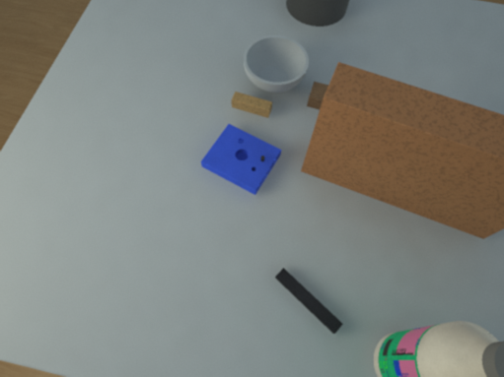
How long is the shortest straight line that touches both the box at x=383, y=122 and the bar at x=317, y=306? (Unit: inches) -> 5.1 inches
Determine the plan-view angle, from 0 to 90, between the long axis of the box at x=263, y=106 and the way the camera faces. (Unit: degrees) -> 74 deg
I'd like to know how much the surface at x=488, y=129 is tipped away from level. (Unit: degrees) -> 0 deg
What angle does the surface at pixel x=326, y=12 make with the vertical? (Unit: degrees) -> 0 deg
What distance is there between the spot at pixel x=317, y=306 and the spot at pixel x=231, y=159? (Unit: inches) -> 8.1 inches
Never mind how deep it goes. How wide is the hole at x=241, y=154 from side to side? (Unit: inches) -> 0.7 inches
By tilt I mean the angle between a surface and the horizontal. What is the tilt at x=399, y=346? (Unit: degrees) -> 90 deg
